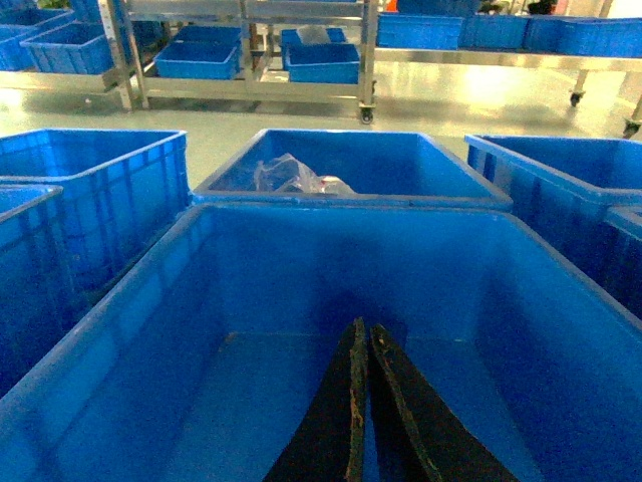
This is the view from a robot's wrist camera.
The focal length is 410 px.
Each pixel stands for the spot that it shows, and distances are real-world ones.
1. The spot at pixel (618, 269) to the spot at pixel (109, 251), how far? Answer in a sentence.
As the crow flies, the spot at pixel (618, 269) to the spot at pixel (109, 251) is 63.3cm.
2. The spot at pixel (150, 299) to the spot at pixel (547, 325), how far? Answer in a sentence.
As the crow flies, the spot at pixel (150, 299) to the spot at pixel (547, 325) is 29.5cm.
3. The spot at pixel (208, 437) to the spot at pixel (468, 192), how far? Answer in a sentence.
As the crow flies, the spot at pixel (208, 437) to the spot at pixel (468, 192) is 42.0cm.
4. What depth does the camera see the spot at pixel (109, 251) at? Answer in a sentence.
Looking through the camera, the spot at pixel (109, 251) is about 58.1cm away.
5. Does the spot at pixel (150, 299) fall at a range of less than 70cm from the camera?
yes
